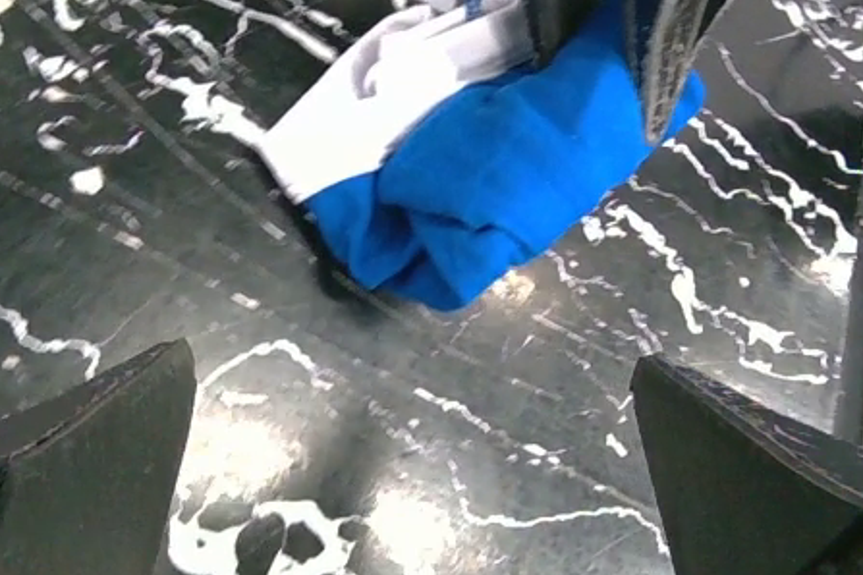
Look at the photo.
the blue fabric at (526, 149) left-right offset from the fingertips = 2.5 centimetres to the right
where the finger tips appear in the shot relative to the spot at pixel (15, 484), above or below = above
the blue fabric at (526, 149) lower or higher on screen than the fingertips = higher
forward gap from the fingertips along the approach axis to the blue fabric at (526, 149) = 5.6 centimetres
